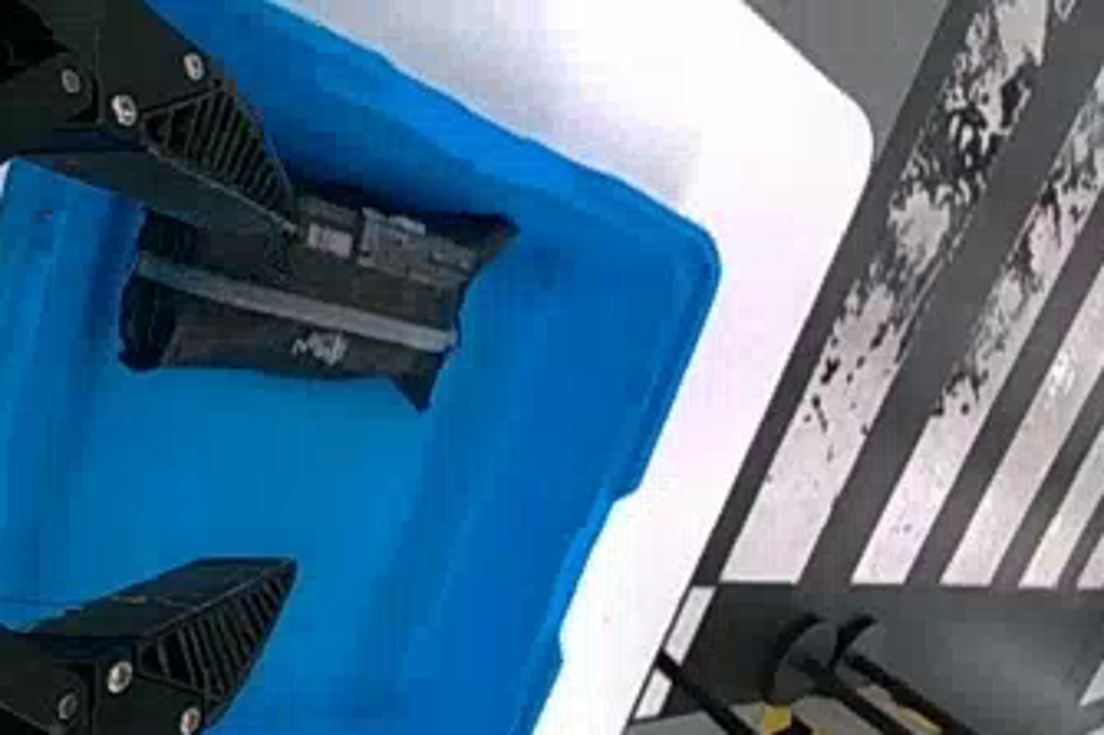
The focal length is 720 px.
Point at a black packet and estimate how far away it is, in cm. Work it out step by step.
Pixel: (327, 301)
Edges: (137, 267), (460, 309)
Apparent span = sqrt((460 - 137)^2 + (309 - 267)^2) = 326 px
Real span: about 11.0 cm
Distance from the camera = focal length * real span / apparent span = 720 * 11.0 / 326 = 24.3 cm
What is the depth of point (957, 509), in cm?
267.3
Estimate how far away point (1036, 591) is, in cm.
362.5
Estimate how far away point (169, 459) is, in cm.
27.7
